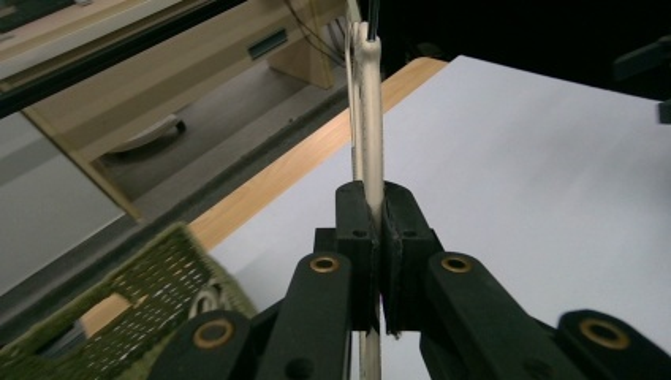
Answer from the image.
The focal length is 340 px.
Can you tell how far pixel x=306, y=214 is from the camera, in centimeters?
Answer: 49.6
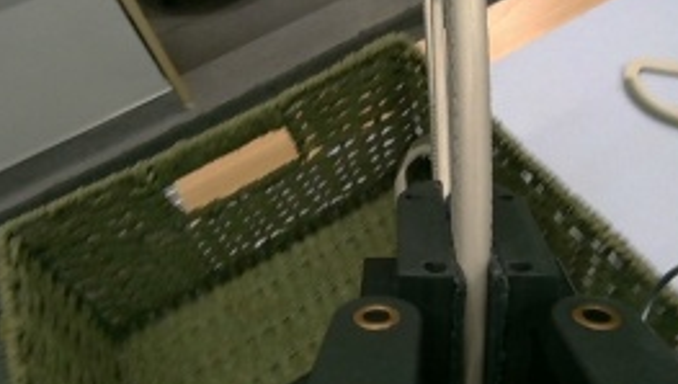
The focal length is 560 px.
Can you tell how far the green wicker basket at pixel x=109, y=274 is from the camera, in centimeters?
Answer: 36.5
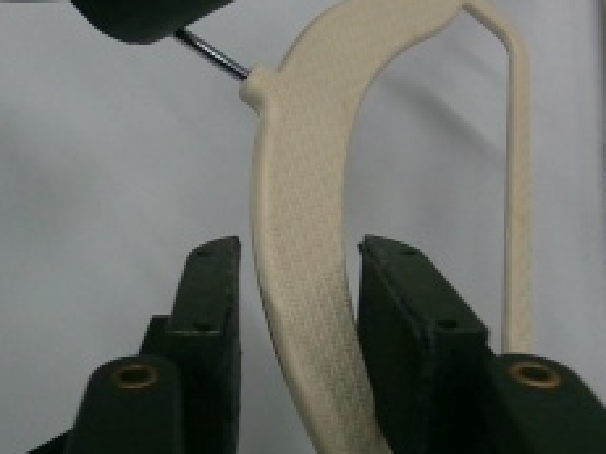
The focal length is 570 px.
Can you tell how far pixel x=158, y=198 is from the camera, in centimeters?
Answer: 16.4
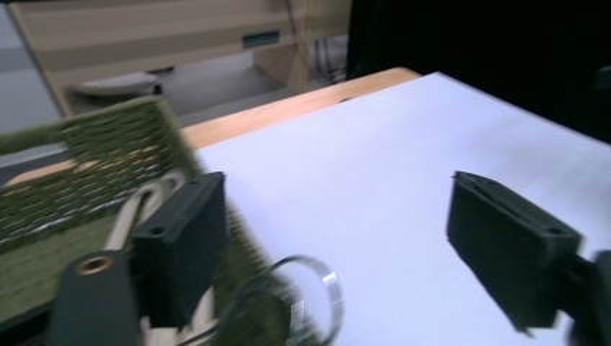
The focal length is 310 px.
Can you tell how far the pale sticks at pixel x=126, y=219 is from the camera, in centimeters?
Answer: 32.2
